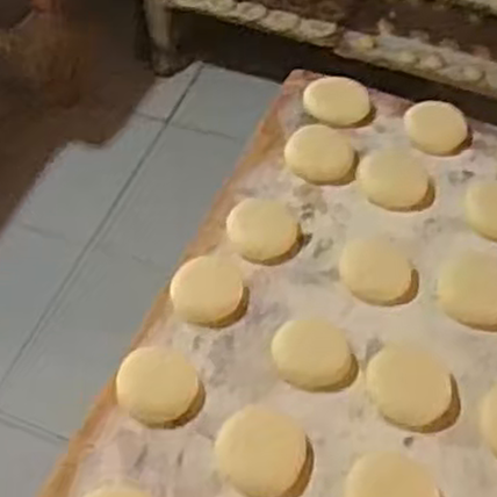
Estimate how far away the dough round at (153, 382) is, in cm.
52.0
